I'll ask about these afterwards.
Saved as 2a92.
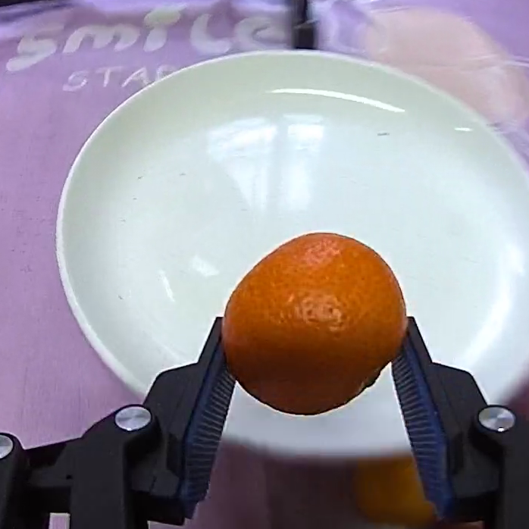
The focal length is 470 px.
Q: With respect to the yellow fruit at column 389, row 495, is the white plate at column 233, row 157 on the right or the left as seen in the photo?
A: left
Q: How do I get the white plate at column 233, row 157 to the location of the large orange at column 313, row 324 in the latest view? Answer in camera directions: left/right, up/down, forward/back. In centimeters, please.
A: 4.7 cm right, then 5.8 cm down, then 17.9 cm back
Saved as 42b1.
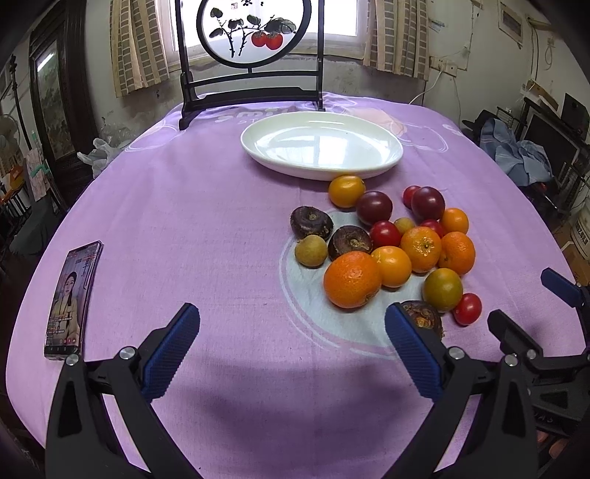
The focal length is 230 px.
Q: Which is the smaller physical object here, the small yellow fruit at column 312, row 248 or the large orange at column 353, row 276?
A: the small yellow fruit
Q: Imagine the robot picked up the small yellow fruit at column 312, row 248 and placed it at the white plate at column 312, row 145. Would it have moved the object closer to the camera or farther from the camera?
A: farther
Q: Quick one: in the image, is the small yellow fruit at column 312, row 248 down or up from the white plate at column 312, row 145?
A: down
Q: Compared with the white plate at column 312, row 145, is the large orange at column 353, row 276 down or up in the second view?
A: down
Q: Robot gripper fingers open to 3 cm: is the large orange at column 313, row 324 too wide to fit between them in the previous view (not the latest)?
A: yes
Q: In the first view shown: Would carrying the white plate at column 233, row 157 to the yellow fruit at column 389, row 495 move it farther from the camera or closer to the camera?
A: closer
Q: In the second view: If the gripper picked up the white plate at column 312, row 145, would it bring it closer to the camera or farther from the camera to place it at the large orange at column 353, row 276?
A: closer
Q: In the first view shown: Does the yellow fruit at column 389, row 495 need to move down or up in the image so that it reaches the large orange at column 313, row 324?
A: up
